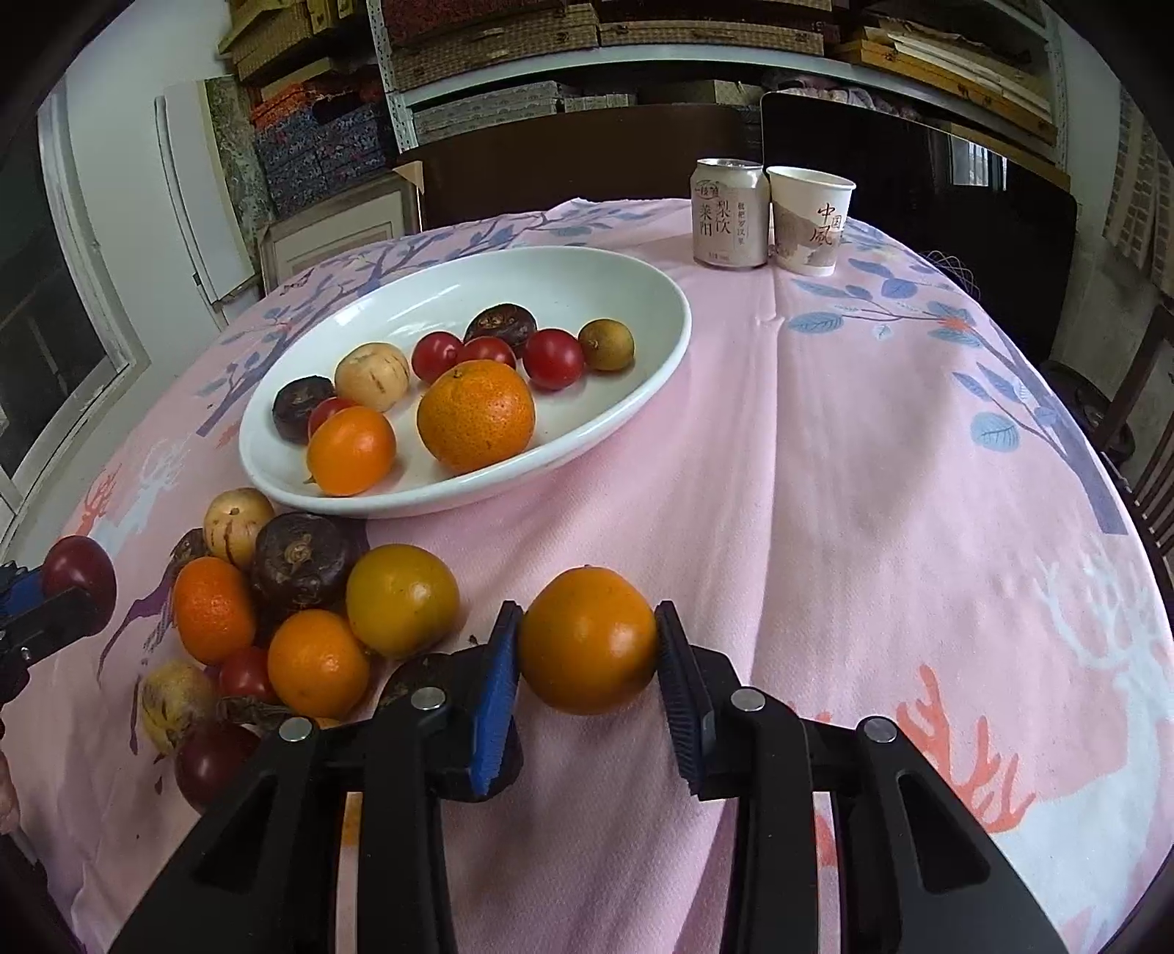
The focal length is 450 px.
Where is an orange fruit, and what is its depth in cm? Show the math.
Pixel: (588, 641)
Edges: (519, 640), (657, 640)
Apparent size = 657 - 519 = 138 px
Physical size ≈ 3.3 cm
Distance = focal length · physical size / apparent size = 450 · 3.3 / 138 = 10.8 cm
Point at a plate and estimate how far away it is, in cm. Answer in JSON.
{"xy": [632, 294], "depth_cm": 25.1}
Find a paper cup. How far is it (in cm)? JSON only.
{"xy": [809, 219], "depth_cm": 26.2}
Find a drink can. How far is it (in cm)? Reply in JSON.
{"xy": [728, 213], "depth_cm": 28.2}
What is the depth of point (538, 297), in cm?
29.0
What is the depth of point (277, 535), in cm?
13.1
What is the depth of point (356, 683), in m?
0.12
